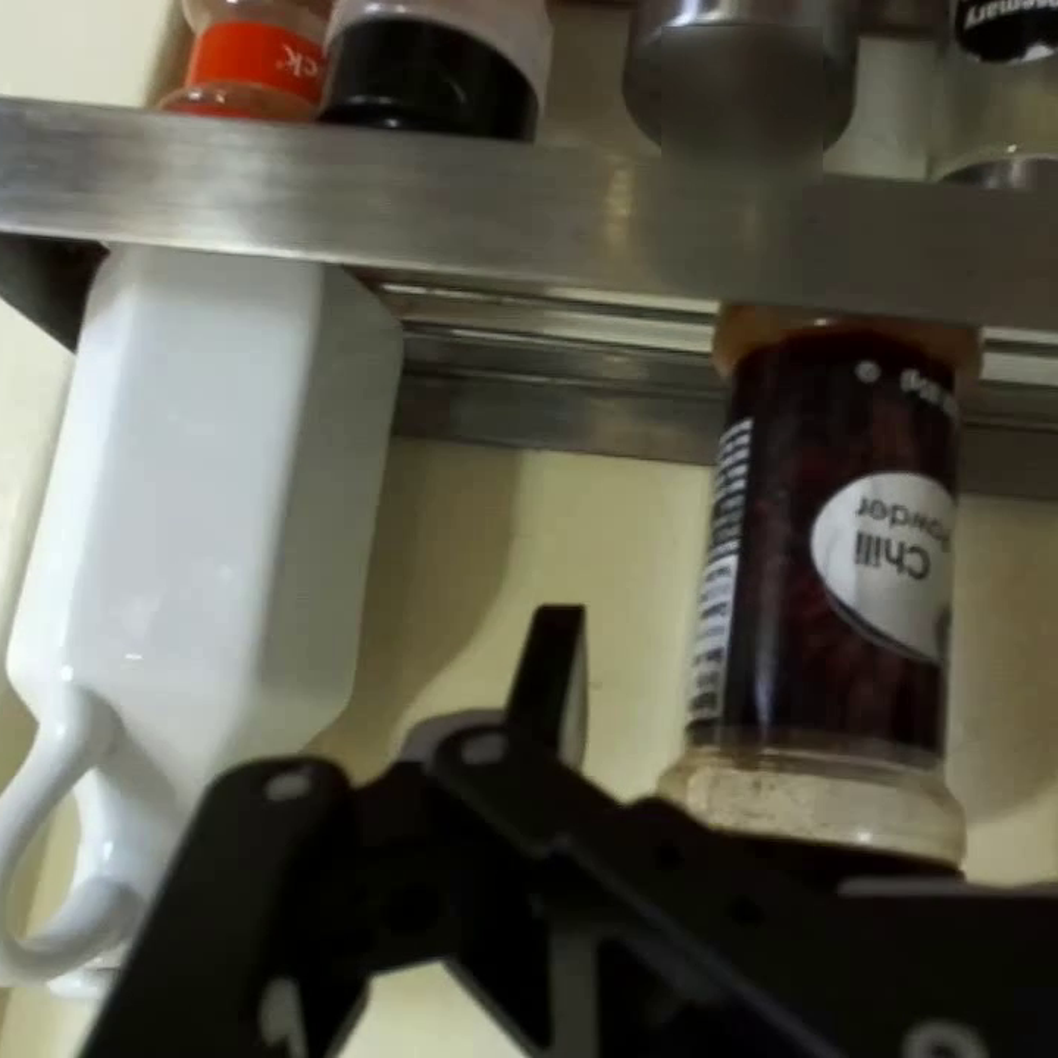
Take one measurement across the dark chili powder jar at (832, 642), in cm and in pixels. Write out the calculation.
True size ≈ 8.3 cm
Opposite edges: (809, 841), (871, 321)
Apparent size = √((871 − 809)² + (841 − 321)²) = 524 px
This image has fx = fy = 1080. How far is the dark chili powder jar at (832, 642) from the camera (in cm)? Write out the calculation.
Distance = focal length × true size / apparent size = 1080 × 8.3 / 524 = 17.1 cm
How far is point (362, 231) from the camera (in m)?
0.17
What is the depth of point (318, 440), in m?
0.20
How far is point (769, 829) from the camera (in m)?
0.15
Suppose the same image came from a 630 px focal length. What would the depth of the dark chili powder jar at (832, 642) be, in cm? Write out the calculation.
Distance = focal length × true size / apparent size = 630 × 8.3 / 524 = 10.0 cm
